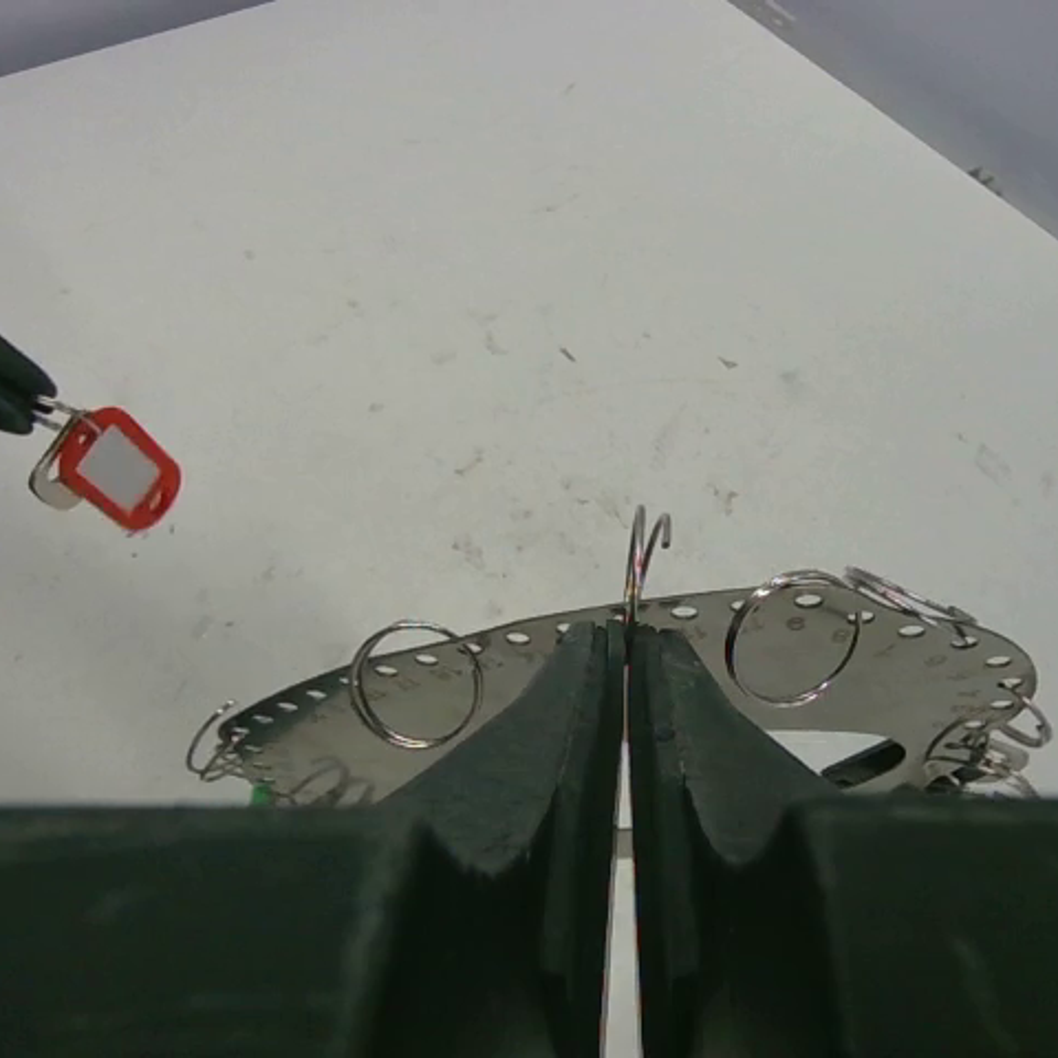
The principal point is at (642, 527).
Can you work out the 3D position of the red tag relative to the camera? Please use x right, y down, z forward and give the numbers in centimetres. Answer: (-12.3, -1.3, 22.5)
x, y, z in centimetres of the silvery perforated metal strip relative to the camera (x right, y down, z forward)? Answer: (5.1, 2.9, 17.0)
